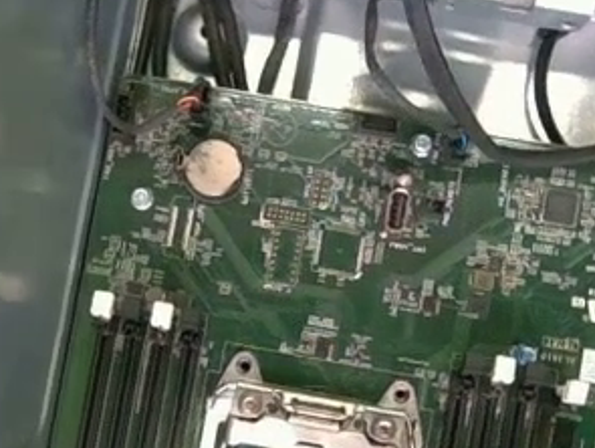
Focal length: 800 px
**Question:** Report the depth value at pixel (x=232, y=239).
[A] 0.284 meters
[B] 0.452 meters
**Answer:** A

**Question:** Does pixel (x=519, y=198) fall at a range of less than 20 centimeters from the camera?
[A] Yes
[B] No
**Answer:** B

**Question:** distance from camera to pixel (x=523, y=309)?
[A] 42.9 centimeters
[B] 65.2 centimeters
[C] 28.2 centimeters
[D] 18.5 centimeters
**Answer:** C

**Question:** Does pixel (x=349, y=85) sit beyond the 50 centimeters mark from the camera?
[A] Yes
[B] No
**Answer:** B

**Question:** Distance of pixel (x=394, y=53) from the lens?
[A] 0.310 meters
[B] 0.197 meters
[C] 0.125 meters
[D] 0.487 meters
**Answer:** A

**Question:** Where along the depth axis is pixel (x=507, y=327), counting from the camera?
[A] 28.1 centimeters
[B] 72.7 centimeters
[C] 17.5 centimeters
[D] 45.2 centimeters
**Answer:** A

